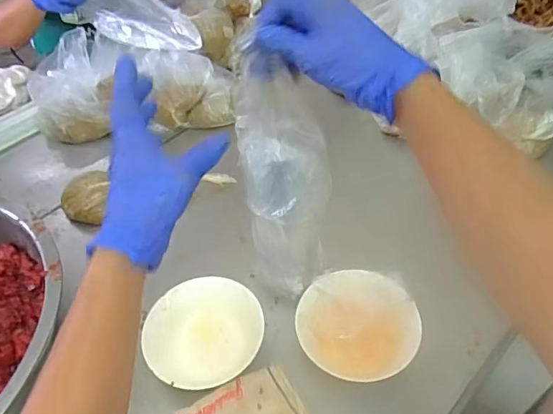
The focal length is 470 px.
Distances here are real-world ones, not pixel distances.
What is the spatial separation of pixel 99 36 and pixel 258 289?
2.307 ft

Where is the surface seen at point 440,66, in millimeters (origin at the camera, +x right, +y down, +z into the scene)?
(268, -230, 771)

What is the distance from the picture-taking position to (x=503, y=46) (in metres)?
0.791

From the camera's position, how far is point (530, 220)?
0.951 ft

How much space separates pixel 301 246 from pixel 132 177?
25.7cm

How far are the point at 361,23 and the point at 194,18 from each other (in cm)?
66.0

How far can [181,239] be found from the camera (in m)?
0.707

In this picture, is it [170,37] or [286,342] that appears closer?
[286,342]

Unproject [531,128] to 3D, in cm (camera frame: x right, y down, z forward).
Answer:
(41.6, -12.8, 77.0)

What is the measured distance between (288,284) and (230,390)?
14.6cm

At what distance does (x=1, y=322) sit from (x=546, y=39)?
904 millimetres

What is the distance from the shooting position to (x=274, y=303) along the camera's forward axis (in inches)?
24.78

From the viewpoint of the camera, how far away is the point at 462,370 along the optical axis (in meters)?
0.562

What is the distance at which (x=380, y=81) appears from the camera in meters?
0.338

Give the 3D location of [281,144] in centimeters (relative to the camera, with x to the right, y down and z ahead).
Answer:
(0.5, -6.4, 48.3)

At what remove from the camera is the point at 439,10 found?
773 mm

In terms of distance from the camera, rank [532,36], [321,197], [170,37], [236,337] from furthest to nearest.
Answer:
[170,37], [532,36], [236,337], [321,197]

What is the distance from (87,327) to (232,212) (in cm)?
43.3

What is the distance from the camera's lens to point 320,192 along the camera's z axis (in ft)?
1.693

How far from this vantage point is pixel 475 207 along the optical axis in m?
0.321

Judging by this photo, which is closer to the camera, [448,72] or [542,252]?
[542,252]

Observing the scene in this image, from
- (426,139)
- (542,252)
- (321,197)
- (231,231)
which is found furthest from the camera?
(231,231)

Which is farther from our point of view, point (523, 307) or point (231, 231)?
point (231, 231)
